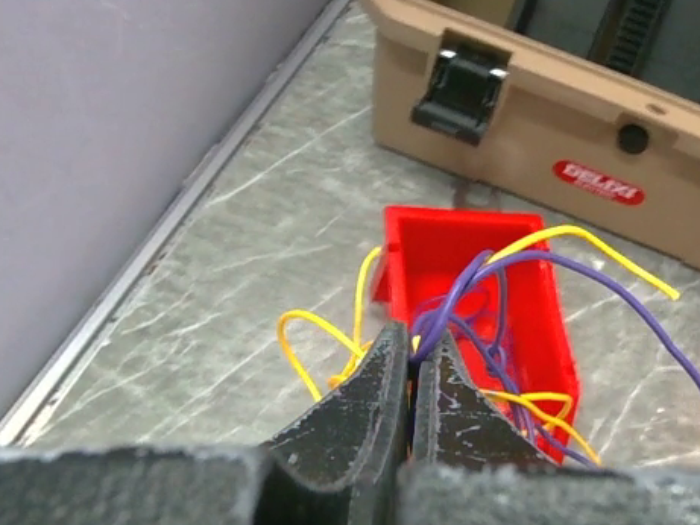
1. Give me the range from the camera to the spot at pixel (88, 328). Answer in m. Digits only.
0.514
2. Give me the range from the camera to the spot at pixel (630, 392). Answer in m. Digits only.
0.495
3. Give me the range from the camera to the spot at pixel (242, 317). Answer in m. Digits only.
0.514
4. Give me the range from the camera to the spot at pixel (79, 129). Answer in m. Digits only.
0.452
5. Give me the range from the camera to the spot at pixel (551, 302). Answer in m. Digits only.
0.442
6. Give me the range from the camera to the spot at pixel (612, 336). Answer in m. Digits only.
0.519
